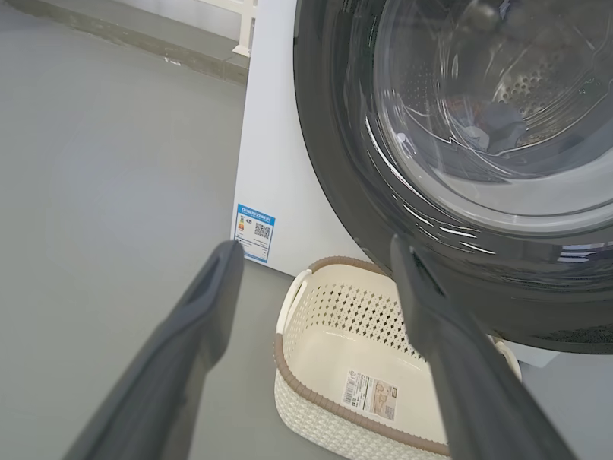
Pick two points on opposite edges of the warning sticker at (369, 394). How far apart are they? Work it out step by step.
Actual size ≈ 7.6 cm
Edge pixels: (344, 386), (396, 403)
Size in the image = √((396 − 344)² + (403 − 386)²) = 55 px
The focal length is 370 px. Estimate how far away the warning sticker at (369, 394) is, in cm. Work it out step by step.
Depth = focal length × actual size / size in the image = 370 × 7.6 / 55 = 51.1 cm
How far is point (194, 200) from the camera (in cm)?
77.0
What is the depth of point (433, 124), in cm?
46.2
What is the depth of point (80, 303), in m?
0.533
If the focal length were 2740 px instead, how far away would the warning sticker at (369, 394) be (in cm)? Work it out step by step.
Depth = focal length × actual size / size in the image = 2740 × 7.6 / 55 = 378.6 cm
